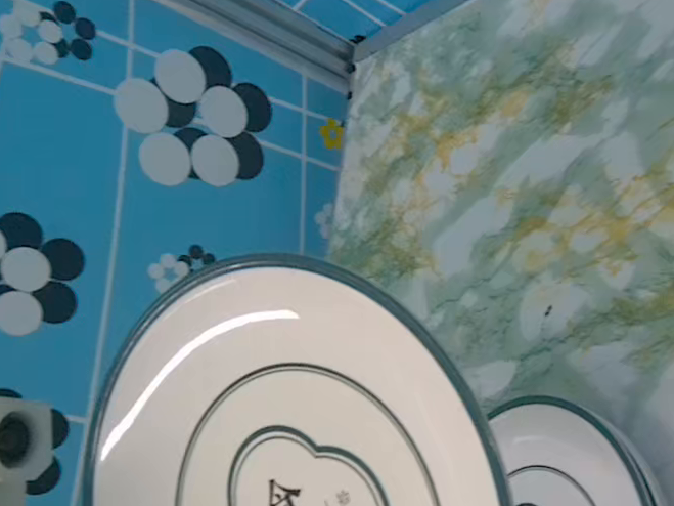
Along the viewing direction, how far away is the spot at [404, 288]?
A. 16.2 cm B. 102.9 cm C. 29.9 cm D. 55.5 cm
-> D.
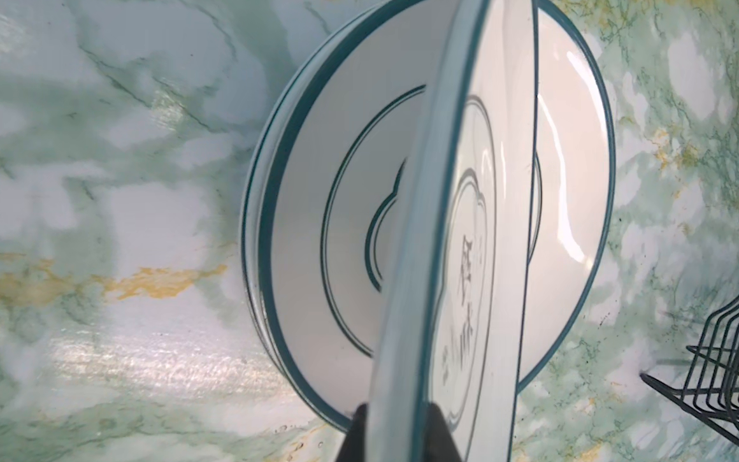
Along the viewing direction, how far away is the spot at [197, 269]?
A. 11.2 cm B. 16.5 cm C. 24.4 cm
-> B.
